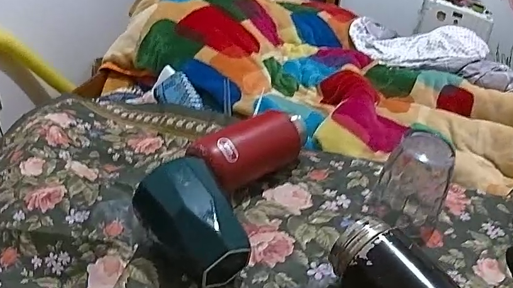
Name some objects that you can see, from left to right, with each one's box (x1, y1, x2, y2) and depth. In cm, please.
1. red thermos bottle: [187, 111, 307, 193], 34.8 cm
2. clear glass jar: [368, 130, 455, 241], 32.2 cm

